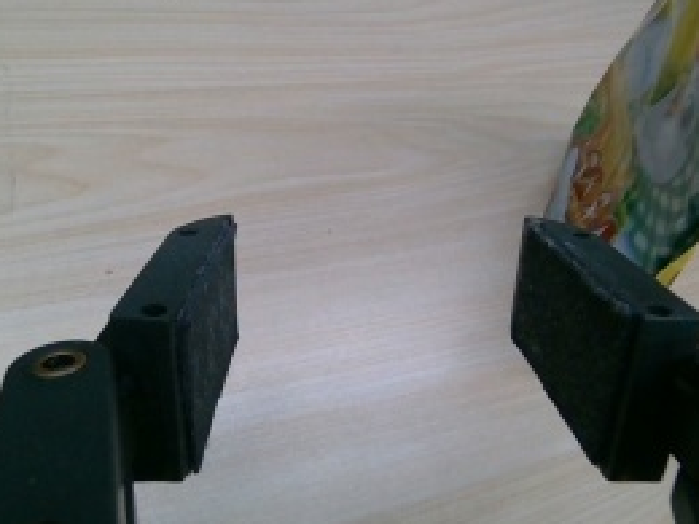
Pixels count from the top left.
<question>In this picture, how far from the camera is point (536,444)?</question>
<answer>roughly 167 millimetres</answer>
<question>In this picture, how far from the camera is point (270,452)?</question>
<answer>roughly 151 millimetres</answer>
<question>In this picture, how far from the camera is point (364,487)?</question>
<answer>roughly 150 millimetres</answer>
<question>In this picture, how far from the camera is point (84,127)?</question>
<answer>roughly 216 millimetres</answer>
